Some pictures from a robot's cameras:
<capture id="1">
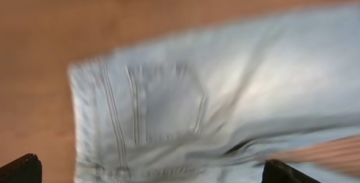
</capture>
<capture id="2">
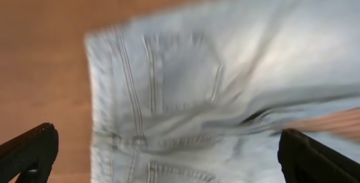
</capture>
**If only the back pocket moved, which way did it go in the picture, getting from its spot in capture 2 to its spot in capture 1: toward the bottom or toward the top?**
Toward the bottom

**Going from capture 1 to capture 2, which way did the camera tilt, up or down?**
Down

